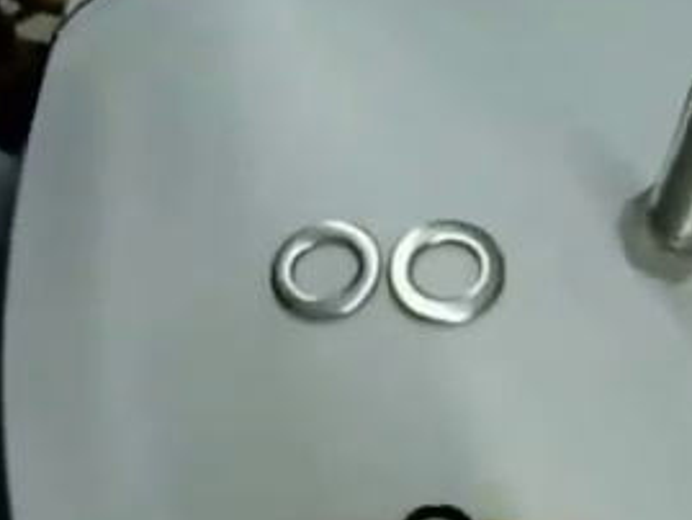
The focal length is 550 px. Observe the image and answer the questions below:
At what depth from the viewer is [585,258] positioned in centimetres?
16.0

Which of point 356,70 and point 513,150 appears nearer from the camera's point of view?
point 513,150

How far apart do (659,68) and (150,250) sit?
0.227 m

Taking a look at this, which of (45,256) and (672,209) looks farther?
(45,256)

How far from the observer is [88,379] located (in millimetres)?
173

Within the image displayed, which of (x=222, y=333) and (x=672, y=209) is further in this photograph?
(x=222, y=333)

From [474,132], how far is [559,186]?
0.040m

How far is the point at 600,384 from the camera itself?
13.7 centimetres

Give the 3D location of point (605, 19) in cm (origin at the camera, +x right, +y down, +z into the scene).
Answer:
(12.4, -12.2, 22.9)

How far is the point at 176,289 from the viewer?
18.6 centimetres

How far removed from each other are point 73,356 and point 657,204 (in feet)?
0.662

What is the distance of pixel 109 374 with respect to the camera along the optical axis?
0.172 metres

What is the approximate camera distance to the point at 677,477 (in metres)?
0.116

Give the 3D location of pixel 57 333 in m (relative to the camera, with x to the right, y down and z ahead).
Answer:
(-0.111, 0.026, 0.187)

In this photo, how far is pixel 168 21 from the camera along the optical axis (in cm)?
30.6

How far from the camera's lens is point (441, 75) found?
221 millimetres

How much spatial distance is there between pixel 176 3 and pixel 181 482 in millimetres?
295

